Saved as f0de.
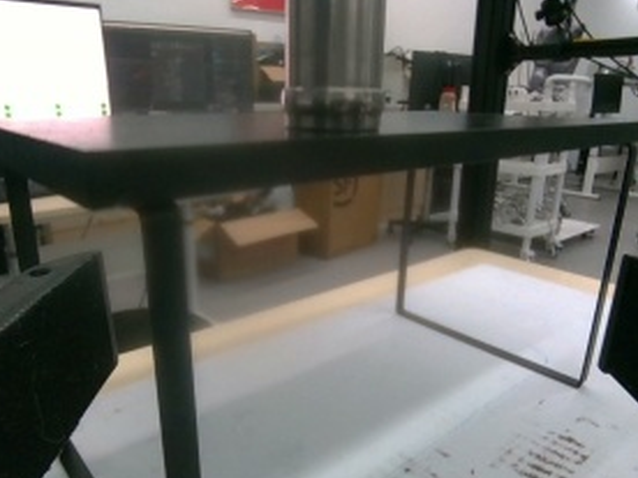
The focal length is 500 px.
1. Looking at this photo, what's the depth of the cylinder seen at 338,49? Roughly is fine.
19 cm
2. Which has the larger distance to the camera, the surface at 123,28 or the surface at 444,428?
the surface at 123,28
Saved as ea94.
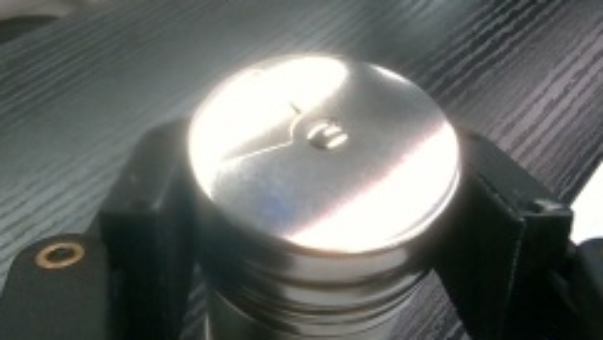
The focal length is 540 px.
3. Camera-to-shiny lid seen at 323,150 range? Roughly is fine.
7 cm
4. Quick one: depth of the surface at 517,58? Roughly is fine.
22 cm
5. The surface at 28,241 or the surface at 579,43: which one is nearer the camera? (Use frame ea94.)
the surface at 28,241
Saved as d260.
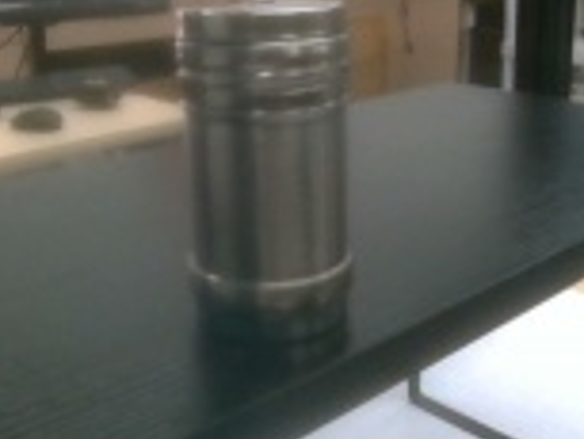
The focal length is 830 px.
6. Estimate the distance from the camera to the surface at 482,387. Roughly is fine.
59 cm
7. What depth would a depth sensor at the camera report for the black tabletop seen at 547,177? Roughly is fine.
33 cm
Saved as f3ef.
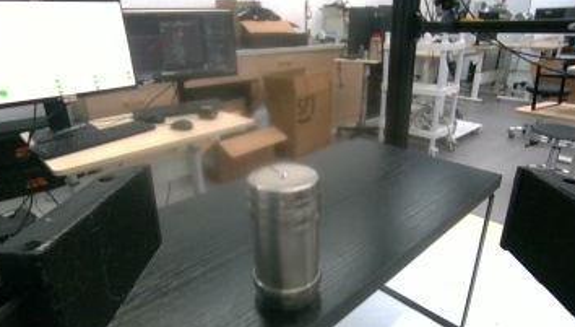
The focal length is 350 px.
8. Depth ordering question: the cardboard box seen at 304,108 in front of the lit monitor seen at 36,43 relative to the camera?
no
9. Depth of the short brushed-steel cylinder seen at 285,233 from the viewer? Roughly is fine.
19 cm
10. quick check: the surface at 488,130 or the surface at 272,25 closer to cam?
the surface at 272,25
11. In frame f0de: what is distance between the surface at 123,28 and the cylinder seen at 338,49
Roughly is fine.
162 cm
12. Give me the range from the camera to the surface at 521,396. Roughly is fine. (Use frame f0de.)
41 cm
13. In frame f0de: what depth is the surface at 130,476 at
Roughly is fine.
31 cm
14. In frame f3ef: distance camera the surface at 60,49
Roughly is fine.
132 cm
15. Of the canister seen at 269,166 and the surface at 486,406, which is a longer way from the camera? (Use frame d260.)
the surface at 486,406
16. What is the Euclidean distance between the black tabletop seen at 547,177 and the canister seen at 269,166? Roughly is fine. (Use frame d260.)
18 cm
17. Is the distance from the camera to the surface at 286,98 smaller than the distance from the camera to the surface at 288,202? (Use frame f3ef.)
no
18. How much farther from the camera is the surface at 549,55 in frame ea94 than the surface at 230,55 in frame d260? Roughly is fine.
4 cm
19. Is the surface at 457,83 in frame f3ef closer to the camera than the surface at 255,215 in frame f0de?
no
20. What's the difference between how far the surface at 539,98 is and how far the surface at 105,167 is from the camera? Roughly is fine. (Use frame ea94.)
4 cm
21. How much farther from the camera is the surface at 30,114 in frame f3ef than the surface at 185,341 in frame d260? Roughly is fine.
235 cm
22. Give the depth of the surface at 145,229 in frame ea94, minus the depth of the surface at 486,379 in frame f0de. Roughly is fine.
-36 cm
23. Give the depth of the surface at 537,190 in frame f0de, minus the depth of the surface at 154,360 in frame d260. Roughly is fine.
263 cm
